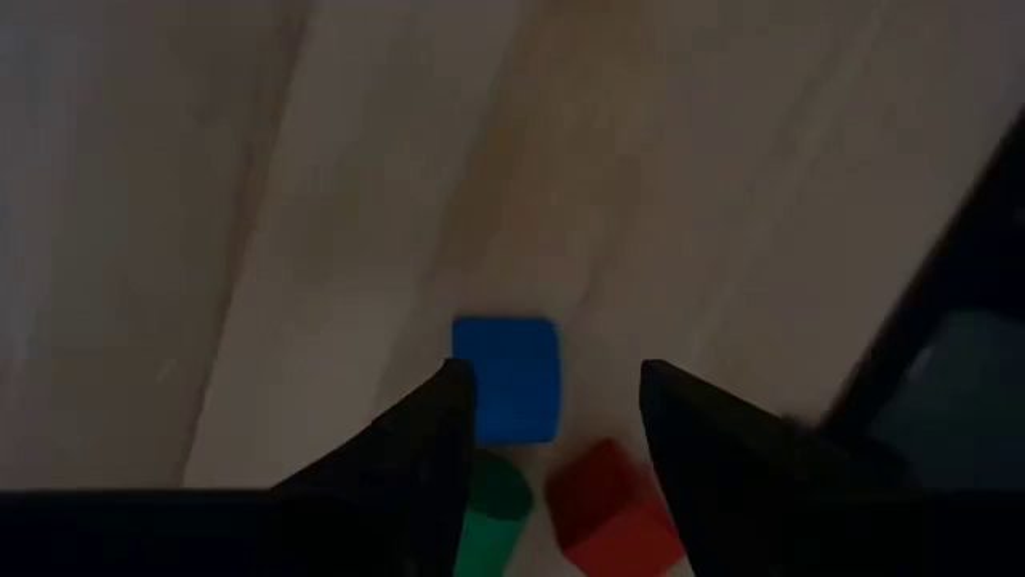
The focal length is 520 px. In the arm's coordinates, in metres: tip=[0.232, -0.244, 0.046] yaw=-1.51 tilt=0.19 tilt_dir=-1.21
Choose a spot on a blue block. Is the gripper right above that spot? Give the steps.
Blue block: at (510, 345)
Spot straight below the gripper: (523, 314)
Gap right in the image ≈ -0.005 m
Gap up in the image ≈ -0.007 m
Image right, in the arm's axes = (cos(yaw), sin(yaw)) = (cos(-1.51), sin(-1.51)) = (0.061, -0.998)
Image up, in the arm's axes = (-sin(yaw), cos(yaw)) = (0.998, 0.061)
Move = gap right × image right + gap up × image up = -0.005 × (0.061, -0.998) + (-0.007) × (0.998, 0.061) = (-0.007, 0.005) m
New position = tip + move = (0.232, -0.244) + (-0.007, 0.005) = (0.225, -0.239) m
Distance to move = √((-0.007)² + 0.005²) = 0.009 m
Lined up (within 0.02 m)? 0.009 < 0.02, so yes
